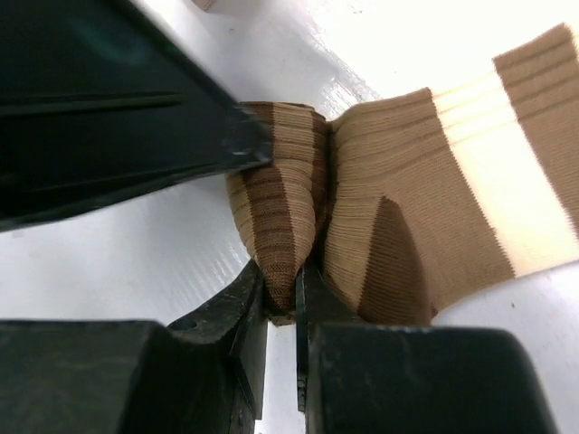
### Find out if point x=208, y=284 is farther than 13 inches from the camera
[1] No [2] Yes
[1] No

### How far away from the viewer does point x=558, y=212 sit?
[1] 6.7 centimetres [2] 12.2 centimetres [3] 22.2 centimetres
[2] 12.2 centimetres

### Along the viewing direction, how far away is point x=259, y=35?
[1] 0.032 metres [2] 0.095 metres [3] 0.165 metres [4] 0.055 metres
[3] 0.165 metres

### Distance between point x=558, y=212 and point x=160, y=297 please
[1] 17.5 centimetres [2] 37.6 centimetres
[1] 17.5 centimetres

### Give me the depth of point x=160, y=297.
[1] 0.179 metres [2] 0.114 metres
[1] 0.179 metres

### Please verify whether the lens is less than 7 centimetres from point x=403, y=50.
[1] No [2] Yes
[1] No

